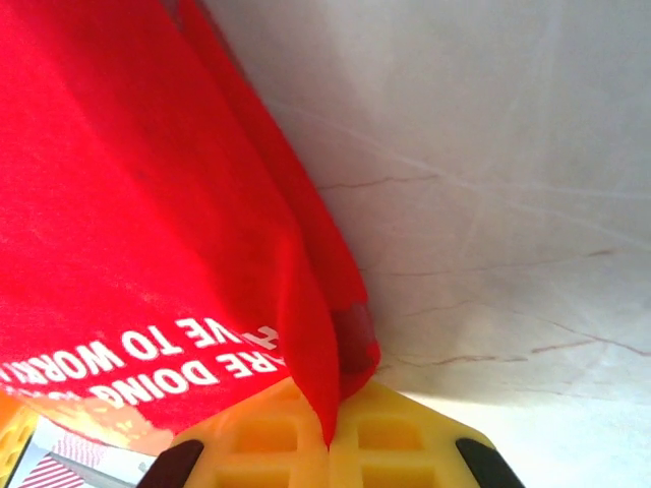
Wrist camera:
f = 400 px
How far does the cloth at pixel (132, 203) lie from the point of view of this shot in centimeters? Answer in JSON. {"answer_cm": 6.1}
